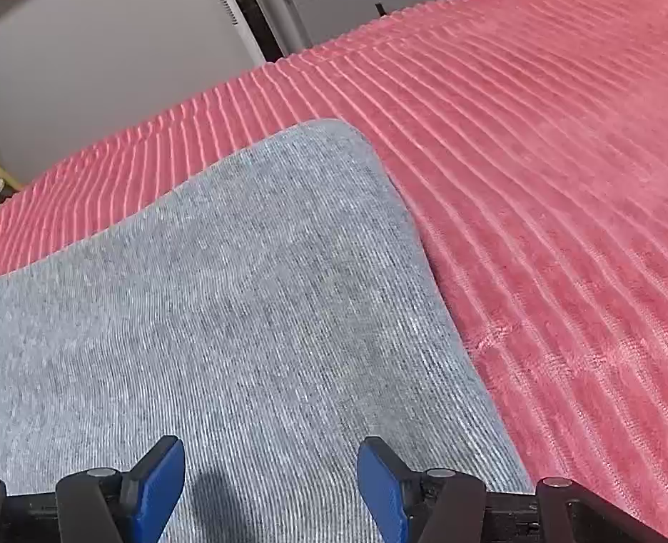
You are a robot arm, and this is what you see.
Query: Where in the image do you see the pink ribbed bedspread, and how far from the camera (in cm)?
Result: (620,198), 22.0 centimetres
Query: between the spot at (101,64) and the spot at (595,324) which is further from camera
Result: the spot at (101,64)
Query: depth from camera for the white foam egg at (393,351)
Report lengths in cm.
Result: no white foam egg visible
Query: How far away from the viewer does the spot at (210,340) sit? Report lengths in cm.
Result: approx. 19.0 centimetres
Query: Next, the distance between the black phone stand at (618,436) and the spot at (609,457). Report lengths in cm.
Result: not in this picture
